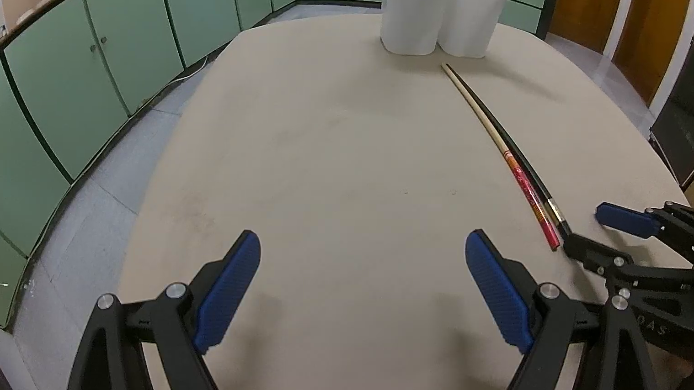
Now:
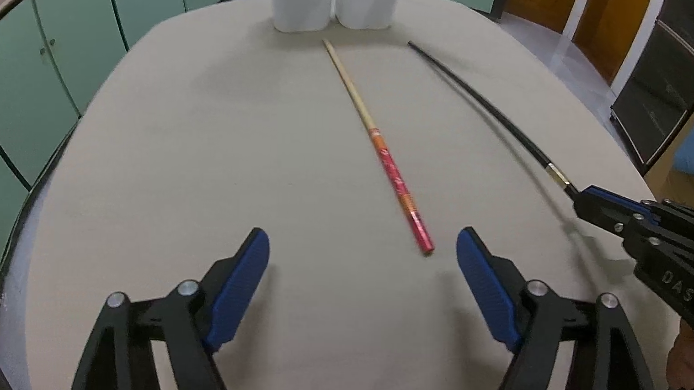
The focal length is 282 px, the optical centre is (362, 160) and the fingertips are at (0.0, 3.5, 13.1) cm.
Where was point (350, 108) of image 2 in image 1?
[480, 130]
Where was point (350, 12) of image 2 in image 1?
[453, 40]
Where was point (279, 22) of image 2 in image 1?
[390, 44]
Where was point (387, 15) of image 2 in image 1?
[485, 46]
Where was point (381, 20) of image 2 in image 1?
[480, 50]
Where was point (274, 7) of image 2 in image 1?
[383, 29]
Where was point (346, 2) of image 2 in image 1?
[450, 31]
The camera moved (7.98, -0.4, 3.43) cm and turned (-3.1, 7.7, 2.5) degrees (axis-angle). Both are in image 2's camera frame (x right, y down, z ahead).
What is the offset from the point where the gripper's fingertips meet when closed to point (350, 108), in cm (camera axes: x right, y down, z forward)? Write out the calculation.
In image 1: (480, 130)
Lens distortion: too large to triangulate
Depth ≈ 20.5 cm
Right of the camera = (x − centre x) × depth / focal length = (350 − 362) × 20.5 / 282 = -0.9 cm
Down from the camera = (y − centre y) × depth / focal length = (108 − 160) × 20.5 / 282 = -3.8 cm
From the fingertips = (right, down, depth) − fingertips = (-0.9, -3.8, 20.5) − (0.0, 3.5, 13.1) = (-0.9, -7.3, 7.4) cm
Between the fingers? no
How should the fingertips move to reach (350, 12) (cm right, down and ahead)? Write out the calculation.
In image 1: (453, 40)
Lens distortion: too large to triangulate
Depth ≈ 28.9 cm
Right of the camera ≈ -1.4 cm
Down from the camera ≈ -16.8 cm
From the fingertips = (right, down, depth) − fingertips = (-1.4, -16.8, 28.9) − (0.0, 3.5, 13.1) = (-1.4, -20.3, 15.8) cm
Between the fingers? no
